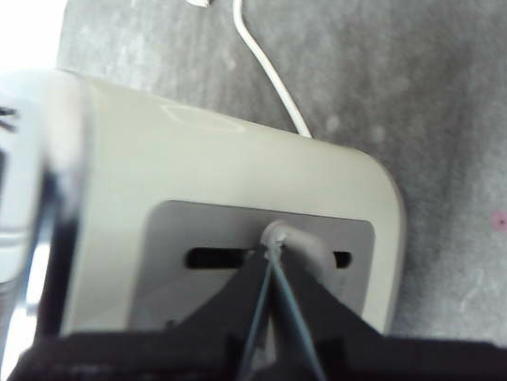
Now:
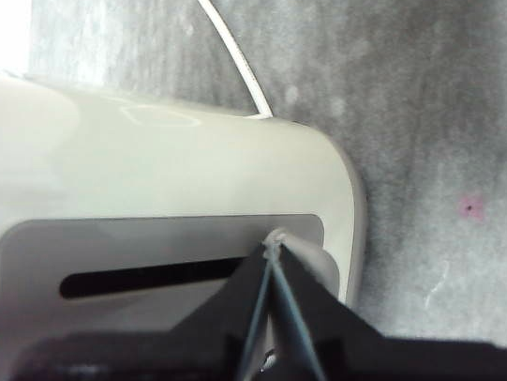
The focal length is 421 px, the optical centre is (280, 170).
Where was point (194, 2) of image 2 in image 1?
[238, 40]
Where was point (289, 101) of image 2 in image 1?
[329, 129]
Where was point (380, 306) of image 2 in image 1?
[418, 312]
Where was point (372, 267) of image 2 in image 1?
[410, 277]
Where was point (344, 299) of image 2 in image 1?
[389, 301]
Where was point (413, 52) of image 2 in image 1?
[451, 89]
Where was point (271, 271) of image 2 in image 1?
on the gripper
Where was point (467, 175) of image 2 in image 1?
[500, 193]
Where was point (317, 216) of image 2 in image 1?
[371, 222]
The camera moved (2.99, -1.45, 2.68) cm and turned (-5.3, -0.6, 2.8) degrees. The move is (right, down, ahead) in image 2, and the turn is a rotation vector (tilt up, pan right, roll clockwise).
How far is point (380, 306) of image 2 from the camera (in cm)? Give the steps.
In image 1: (418, 312)
Lens distortion: small
Corrected for the turn = (418, 312) rotated by (5.3, 0.6, -2.8) degrees = (425, 263)
Parallax in x = 425 - 380 = 45 px
Pixels from centre = 425 - 280 = 145 px
Depth = (focal length * move right - pixels from centre * move ahead) / parallax = (421 * 2.99 - 145 * 2.68) / 45 = (1258.79 - 388.6) / 45 = 870.19 / 45 = 19.3 cm
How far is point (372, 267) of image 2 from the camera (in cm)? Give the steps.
In image 1: (410, 277)
Lens distortion: small
Corrected for the turn = (410, 277) rotated by (5.3, 0.6, -2.8) degrees = (416, 230)
Parallax in x = 416 - 372 = 44 px
Pixels from centre = 416 - 280 = 136 px
Depth = (focal length * move right - pixels from centre * move ahead) / parallax = (421 * 2.99 - 136 * 2.68) / 44 = (1258.79 - 364.48) / 44 = 894.31 / 44 = 20.3 cm
